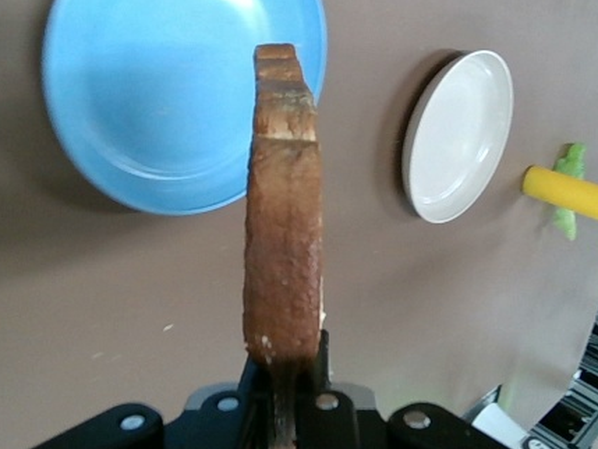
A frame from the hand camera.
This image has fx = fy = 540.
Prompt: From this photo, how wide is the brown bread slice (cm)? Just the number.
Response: 1.7

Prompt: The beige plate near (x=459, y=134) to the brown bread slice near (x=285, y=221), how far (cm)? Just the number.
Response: 54.8

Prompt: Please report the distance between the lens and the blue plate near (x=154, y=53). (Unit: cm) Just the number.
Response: 33.4

